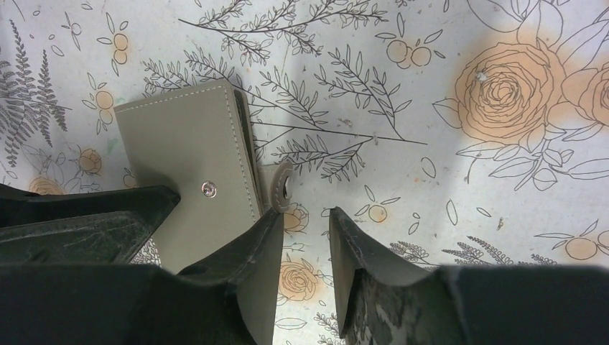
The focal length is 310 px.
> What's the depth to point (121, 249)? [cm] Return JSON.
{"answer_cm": 12.1}
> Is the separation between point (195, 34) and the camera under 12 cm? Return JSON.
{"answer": false}
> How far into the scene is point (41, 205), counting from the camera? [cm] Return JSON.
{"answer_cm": 15.9}
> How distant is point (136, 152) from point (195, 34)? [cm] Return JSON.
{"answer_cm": 7.1}
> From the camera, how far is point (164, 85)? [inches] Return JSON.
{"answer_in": 6.8}
